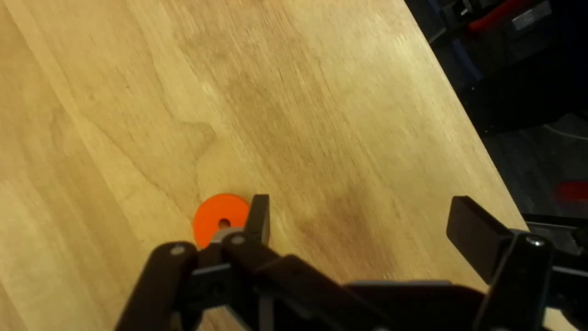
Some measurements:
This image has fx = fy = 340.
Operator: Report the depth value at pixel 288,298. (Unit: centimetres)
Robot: 8.3 cm
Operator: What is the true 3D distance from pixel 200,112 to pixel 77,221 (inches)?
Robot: 3.8 in
